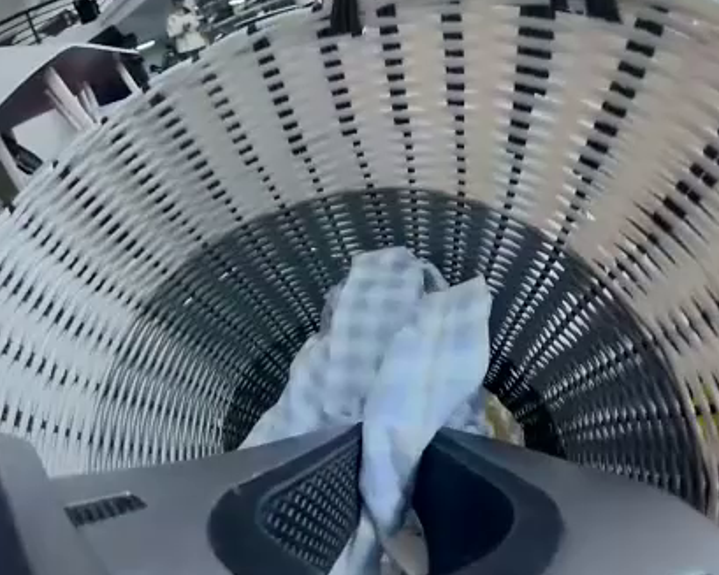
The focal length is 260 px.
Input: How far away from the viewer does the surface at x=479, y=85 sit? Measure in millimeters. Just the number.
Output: 108
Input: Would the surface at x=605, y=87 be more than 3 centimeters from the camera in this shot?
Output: Yes.
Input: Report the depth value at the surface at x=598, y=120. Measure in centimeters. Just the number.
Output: 7.4
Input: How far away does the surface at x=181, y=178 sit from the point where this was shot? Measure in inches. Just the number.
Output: 7.1
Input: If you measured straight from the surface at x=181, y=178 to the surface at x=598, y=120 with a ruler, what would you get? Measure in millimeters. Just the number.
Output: 257
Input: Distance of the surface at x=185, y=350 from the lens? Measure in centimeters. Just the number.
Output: 25.0
